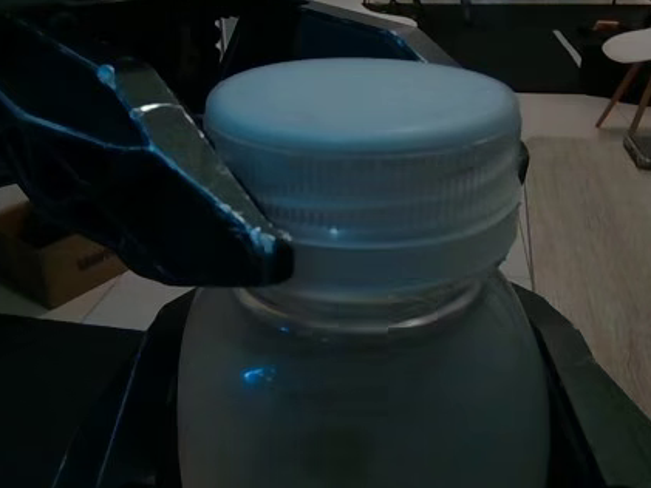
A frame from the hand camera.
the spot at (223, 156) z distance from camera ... 63 mm
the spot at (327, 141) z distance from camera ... 56 mm
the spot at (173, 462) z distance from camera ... 68 mm
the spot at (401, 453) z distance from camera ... 67 mm
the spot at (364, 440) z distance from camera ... 66 mm
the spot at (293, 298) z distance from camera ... 63 mm
